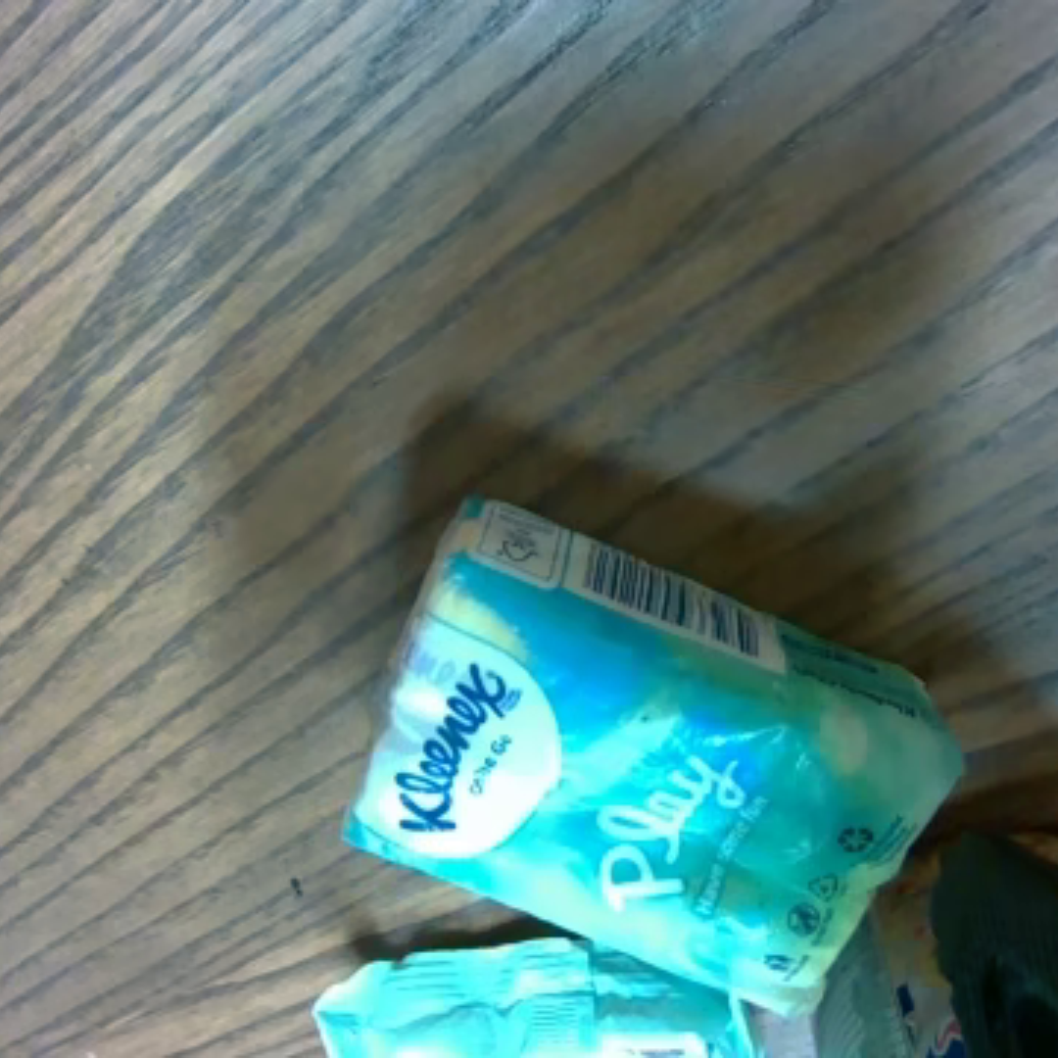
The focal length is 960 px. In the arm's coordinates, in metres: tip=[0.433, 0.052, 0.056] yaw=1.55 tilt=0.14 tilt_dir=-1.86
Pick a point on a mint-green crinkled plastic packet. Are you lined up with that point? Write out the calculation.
Mint-green crinkled plastic packet: pixel (656, 768)
Spot straight below the gripper: (517, 690)
Gap right in the picture ≈ 0.019 m
Gap up in the picture ≈ -0.011 m
Picture right, in the arm's axes = (cos(yaw), sin(yaw)) = (cos(1.55), sin(1.55)) = (0.021, 1.000)
Picture up, in the arm's axes = (-sin(yaw), cos(yaw)) = (-1.000, 0.021)
Move = gap right * picture right + gap up * picture up = 0.019 * (0.021, 1.000) + (-0.011) * (-1.000, 0.021) = (0.011, 0.019) m
Target = tip + move = (0.433, 0.052) + (0.011, 0.019) = (0.444, 0.071) m
Distance to move = sqrt(0.011^2 + 0.019^2) = 0.022 m
Lined up (within 0.02 m)? 0.022 >= 0.02, so no
